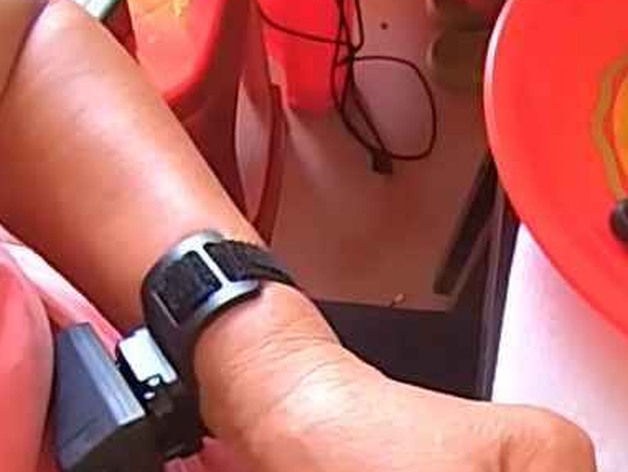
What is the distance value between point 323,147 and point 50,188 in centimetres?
91.4

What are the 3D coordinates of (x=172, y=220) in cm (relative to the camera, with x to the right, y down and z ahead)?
(-5.0, -0.6, 32.4)

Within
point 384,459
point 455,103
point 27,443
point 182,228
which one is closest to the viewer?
point 384,459

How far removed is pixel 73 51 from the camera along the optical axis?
37.3cm

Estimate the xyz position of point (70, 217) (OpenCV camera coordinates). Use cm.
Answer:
(-9.0, -0.7, 34.2)

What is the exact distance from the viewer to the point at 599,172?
0.363 m

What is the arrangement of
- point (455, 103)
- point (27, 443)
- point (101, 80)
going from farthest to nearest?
point (455, 103) > point (101, 80) > point (27, 443)

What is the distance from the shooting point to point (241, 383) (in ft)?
0.922

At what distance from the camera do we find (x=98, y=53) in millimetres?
379

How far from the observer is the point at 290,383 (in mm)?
272

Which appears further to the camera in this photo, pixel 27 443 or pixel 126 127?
pixel 126 127

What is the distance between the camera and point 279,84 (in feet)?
3.711

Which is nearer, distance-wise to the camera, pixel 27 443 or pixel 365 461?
pixel 365 461

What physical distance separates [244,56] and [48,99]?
0.768 m

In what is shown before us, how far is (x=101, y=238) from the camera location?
334mm

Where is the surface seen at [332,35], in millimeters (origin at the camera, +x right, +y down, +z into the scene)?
(21, -234, 1070)

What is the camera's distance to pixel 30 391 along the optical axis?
0.946 ft

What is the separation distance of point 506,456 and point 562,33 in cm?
20.2

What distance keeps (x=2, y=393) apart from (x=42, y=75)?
13.8 cm

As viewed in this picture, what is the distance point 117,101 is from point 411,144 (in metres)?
0.877

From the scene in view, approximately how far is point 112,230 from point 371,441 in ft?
0.430

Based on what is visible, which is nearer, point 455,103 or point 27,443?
point 27,443

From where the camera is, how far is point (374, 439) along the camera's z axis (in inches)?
9.92
